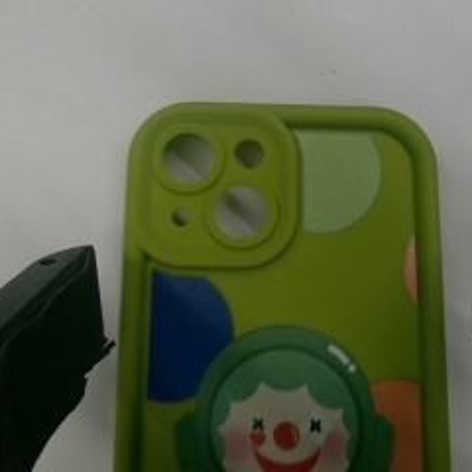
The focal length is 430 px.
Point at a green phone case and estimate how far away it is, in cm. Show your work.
Location: (295, 286)
Opposite edges: (122, 287), (441, 287)
Span in pixels = 441 - 122 = 319 px
Physical span ~ 7.7 cm
Distance from the camera = focal length * physical span / span in pixels = 430 * 7.7 / 319 = 10.4 cm
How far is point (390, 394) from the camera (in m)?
0.10
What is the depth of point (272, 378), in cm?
10.0
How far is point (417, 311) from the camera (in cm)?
10.3
